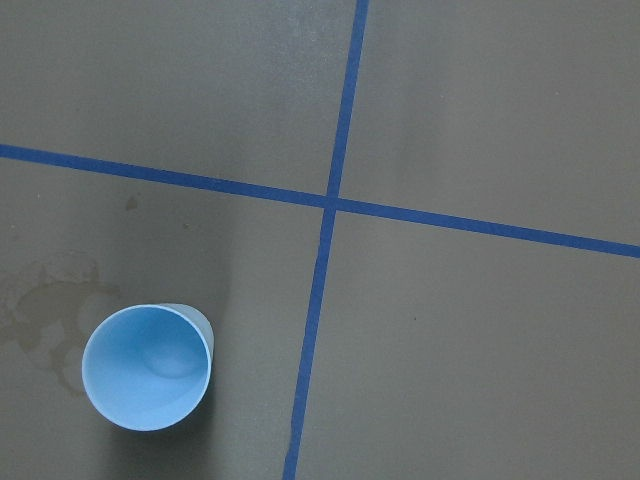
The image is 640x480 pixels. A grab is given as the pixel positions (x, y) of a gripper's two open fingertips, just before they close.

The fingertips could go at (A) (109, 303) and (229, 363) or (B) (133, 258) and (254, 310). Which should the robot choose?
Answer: A

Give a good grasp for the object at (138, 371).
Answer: [[110, 309], [204, 403]]

